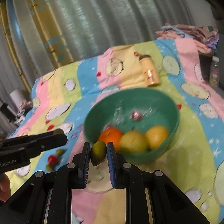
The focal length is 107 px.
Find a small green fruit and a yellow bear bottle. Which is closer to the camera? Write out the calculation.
Small green fruit: pixel (98, 153), depth ≈ 10.7 cm
Yellow bear bottle: pixel (150, 71), depth ≈ 37.5 cm
Depths: 10.7 < 37.5
Closer: small green fruit
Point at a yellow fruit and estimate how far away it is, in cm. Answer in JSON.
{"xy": [156, 136], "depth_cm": 16.7}
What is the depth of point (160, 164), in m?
0.17
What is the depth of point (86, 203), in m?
0.15
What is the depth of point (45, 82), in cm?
65.7
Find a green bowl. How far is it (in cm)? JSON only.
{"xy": [164, 101], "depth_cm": 21.4}
